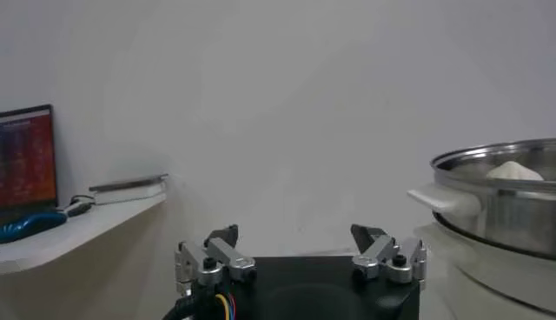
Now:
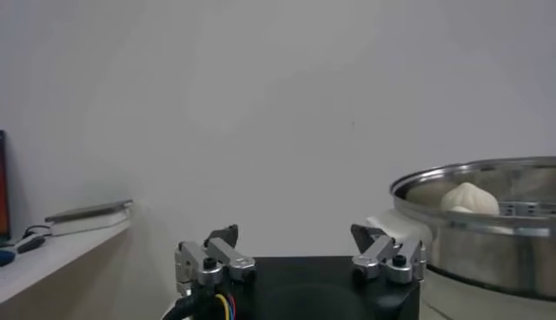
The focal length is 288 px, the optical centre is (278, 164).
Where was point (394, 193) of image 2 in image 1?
[437, 166]
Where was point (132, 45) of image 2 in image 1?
[171, 22]
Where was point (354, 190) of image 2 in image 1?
[387, 170]
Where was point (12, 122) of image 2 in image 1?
[59, 97]
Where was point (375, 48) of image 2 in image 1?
[415, 25]
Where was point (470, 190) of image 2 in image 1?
[515, 169]
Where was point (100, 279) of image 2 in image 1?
[137, 248]
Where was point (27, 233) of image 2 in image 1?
[73, 201]
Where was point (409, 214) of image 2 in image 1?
[454, 185]
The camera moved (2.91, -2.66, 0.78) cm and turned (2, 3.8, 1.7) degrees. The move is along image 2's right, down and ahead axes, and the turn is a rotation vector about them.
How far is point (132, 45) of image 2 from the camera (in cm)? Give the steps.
In image 1: (171, 22)
Lens distortion: small
With the camera's turn undone = (171, 22) rotated by (-2, -3.8, -1.7) degrees = (147, 34)
Shift in x = 147 - 132 = 15 px
Pixels from centre = 147 - 278 = -131 px
Depth = (focal length * move right - pixels from centre * move ahead) / shift = (288 * 2.91 - (-131) * 0.78) / 15 = (838.08 - (-102.18)) / 15 = 940.26 / 15 = 62.7 cm
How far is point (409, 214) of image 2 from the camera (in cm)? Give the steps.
In image 1: (454, 185)
Lens distortion: small
With the camera's turn undone = (454, 185) rotated by (-2, -3.8, -1.7) degrees = (430, 189)
Shift in y = 189 - 214 = -25 px
Pixels from centre = 189 - 164 = 25 px
Depth = (focal length * move down - pixels from centre * move ahead) / shift = (288 * (-2.66) - 25 * 0.78) / (-25) = (-766.08 - 19.5) / (-25) = -785.58 / (-25) = 31.4 cm
